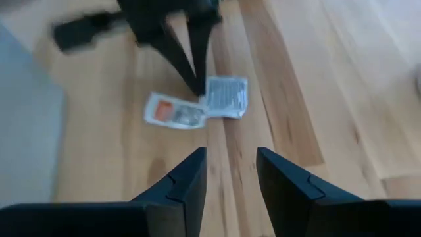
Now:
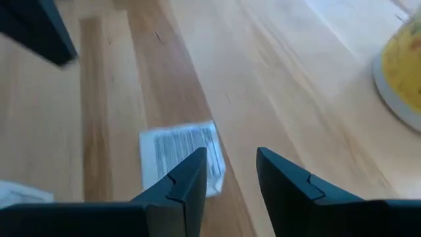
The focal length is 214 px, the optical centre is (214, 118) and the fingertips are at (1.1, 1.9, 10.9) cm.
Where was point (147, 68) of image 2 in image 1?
[257, 48]
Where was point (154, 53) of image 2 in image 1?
[261, 38]
